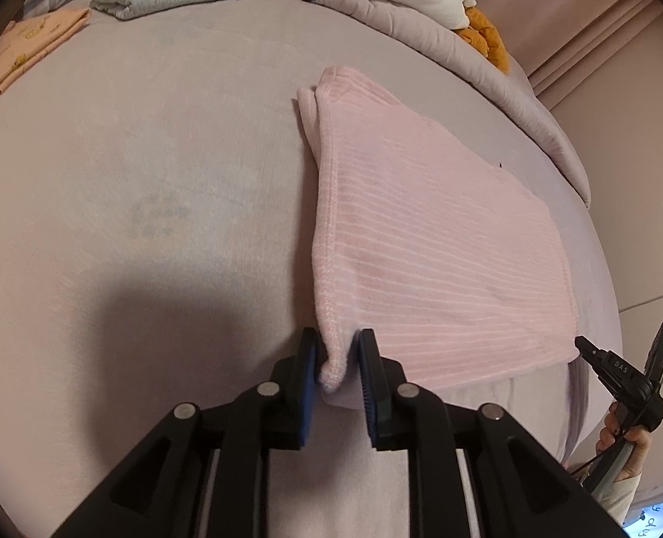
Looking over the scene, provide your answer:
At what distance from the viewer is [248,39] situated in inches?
7.56

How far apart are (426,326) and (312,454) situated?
0.087 meters

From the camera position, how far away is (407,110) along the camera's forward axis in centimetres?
22.1

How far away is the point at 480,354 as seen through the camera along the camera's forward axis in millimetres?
149

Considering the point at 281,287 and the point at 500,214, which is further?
the point at 500,214

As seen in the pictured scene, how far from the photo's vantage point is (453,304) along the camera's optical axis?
0.500 feet

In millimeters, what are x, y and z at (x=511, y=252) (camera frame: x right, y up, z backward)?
(164, 15, -211)

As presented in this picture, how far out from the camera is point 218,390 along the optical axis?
9.5 centimetres

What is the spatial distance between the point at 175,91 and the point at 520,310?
310 millimetres

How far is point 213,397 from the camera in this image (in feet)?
0.305

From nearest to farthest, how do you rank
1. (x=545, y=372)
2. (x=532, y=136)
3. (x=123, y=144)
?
(x=123, y=144)
(x=545, y=372)
(x=532, y=136)

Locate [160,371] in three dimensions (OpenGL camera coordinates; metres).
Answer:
(-0.068, -0.040, -0.088)

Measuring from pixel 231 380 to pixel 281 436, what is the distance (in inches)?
1.67

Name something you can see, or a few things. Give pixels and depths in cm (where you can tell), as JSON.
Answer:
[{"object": "folded pink ribbed knit garment", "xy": [435, 239], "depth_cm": 16.6}, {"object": "folded peach cloth", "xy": [29, 50]}, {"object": "mauve plush bed cover", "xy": [160, 189], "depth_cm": 11.3}]

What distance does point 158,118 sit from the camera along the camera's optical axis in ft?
0.410

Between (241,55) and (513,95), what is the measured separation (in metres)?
0.571

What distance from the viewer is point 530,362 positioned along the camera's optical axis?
6.77 inches

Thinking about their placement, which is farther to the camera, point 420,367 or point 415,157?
point 415,157
